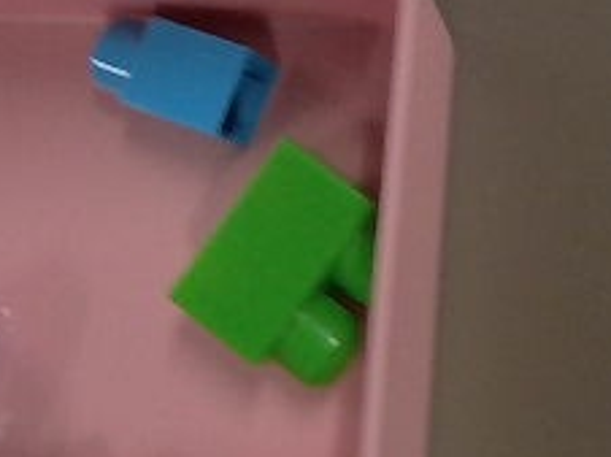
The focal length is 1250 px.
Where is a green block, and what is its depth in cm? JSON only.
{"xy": [290, 247], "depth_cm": 39.7}
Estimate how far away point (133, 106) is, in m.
0.448
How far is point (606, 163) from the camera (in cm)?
41.1
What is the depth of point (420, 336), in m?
0.378
